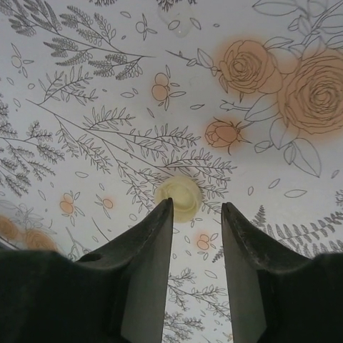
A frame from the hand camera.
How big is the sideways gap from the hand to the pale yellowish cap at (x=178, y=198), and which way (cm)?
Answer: 1.2 cm left
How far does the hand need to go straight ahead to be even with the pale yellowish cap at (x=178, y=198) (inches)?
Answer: 1.0 in
